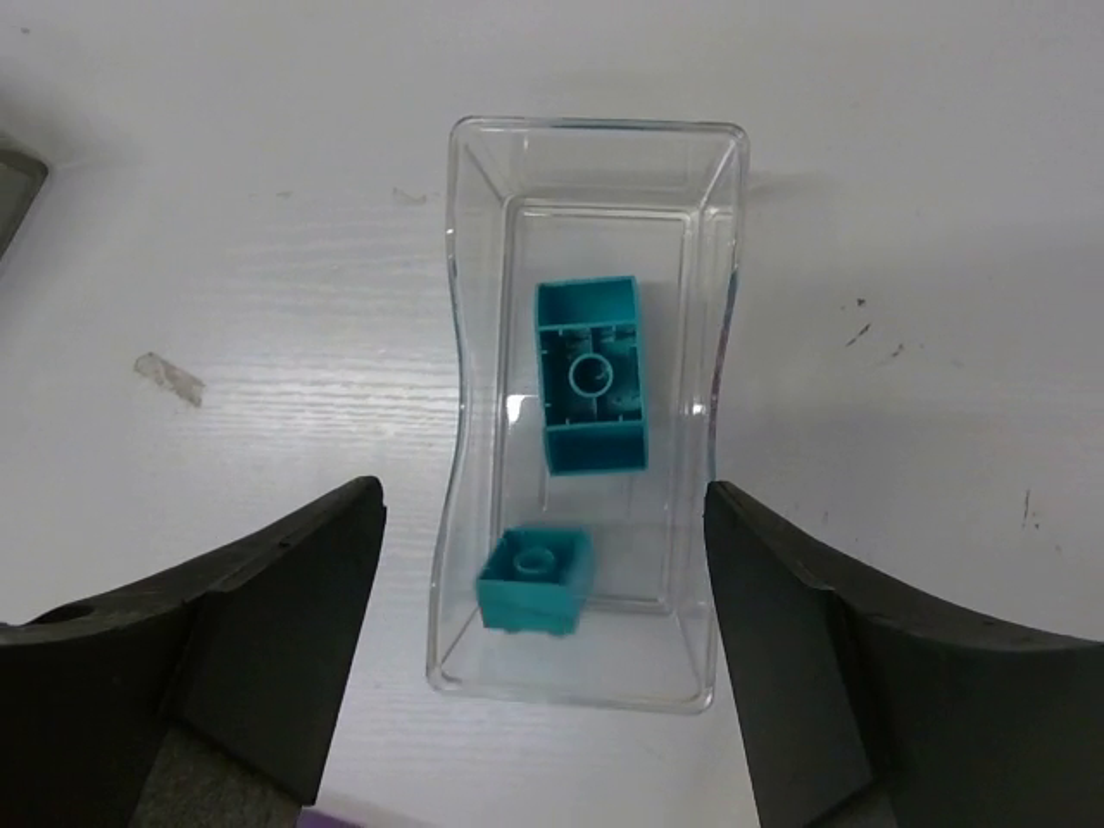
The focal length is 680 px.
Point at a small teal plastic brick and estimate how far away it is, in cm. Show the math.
Position in the image: (589, 318)
Edges: (584, 280), (599, 473)
Apparent size = sqrt((599 - 584)**2 + (473 - 280)**2) = 194 px
True size ~ 6.0 cm
Distance from the camera = focal length * true size / apparent size = 680 * 6.0 / 194 = 21.0 cm
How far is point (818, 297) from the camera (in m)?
0.240
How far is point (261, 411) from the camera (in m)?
0.256
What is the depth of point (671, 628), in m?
0.248
